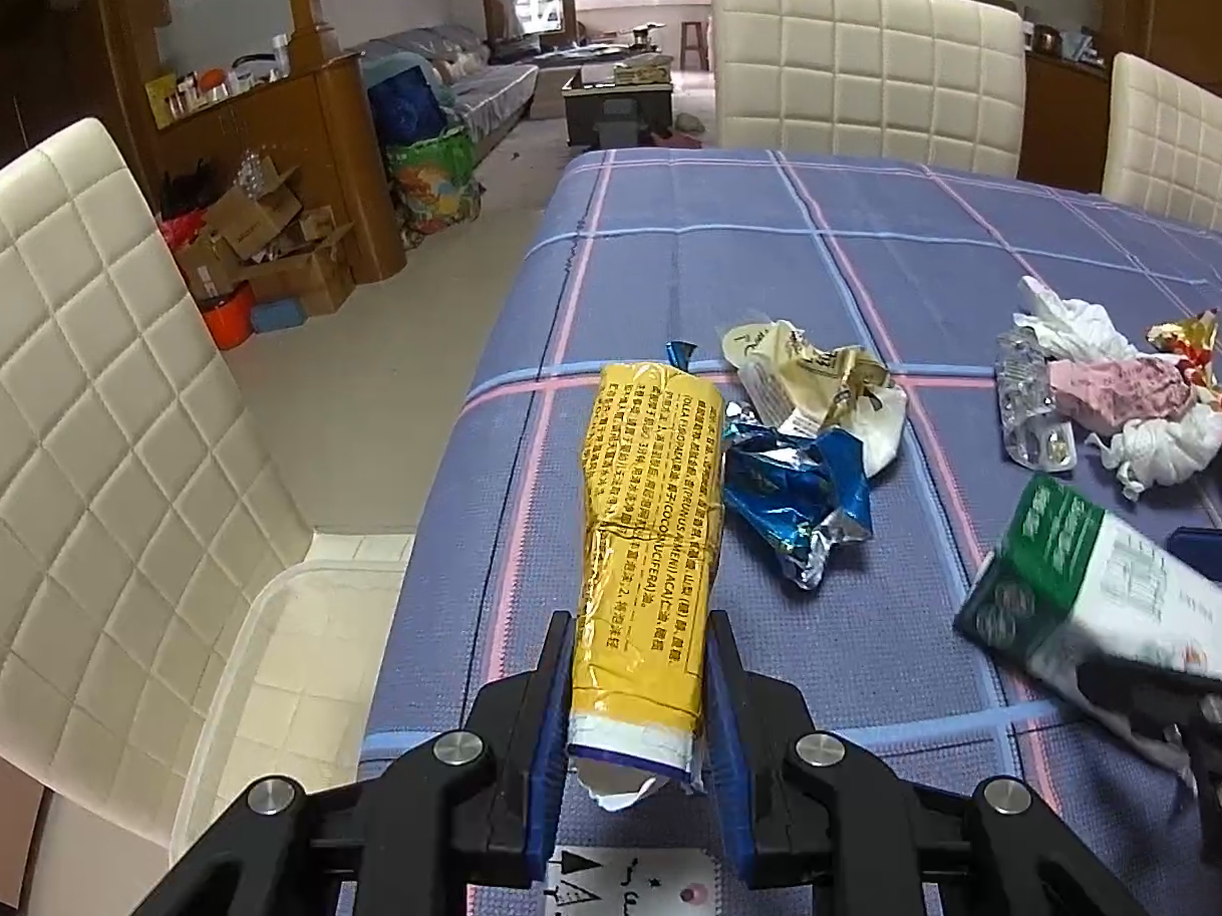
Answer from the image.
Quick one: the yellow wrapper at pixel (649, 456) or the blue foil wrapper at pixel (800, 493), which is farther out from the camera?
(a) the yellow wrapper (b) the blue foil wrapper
b
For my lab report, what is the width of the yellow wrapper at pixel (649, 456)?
2.3cm.
